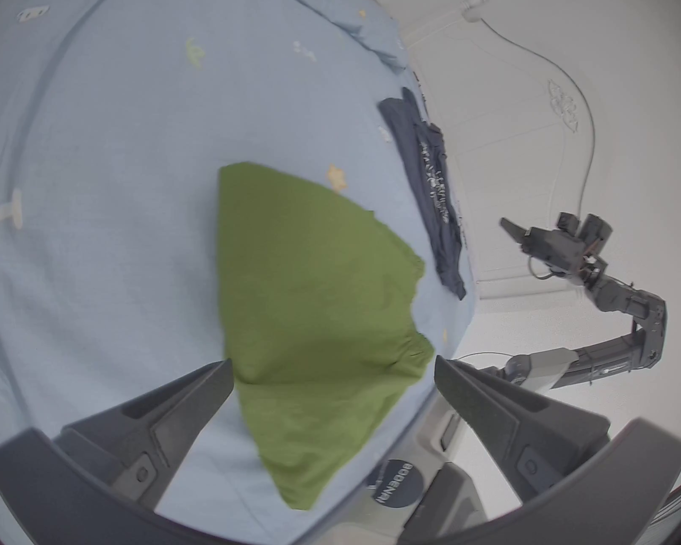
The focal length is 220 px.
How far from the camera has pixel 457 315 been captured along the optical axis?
23.99 inches

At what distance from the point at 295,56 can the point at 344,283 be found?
34.9 cm

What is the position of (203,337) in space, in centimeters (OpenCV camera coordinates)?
(-10.0, 4.9, 14.3)

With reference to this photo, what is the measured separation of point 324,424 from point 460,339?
1.981 ft

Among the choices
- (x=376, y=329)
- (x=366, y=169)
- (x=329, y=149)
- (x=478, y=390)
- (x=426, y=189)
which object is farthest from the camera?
(x=426, y=189)

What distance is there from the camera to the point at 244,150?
0.180m

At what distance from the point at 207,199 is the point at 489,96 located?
1.084m

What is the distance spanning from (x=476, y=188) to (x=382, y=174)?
634 millimetres

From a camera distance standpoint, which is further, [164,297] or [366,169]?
[366,169]

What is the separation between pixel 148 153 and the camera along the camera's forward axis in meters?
0.116

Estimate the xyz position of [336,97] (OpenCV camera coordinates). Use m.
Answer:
(-0.006, -0.290, 0.299)

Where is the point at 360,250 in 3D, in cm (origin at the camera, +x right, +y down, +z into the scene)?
(1.8, -1.9, 19.4)

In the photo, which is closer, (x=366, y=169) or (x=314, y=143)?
(x=314, y=143)

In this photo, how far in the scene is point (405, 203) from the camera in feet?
1.404

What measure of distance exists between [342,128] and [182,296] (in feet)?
1.040

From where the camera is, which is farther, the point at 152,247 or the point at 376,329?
the point at 376,329

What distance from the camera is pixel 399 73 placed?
59.7cm

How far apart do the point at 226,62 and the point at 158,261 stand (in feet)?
0.748

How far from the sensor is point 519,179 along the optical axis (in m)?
0.643

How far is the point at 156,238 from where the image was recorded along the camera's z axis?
12.4 cm

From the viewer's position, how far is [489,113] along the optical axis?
64.8 cm

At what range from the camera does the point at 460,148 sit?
30.08 inches

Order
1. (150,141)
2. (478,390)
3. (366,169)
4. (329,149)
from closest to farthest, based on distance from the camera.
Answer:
(478,390) → (150,141) → (329,149) → (366,169)
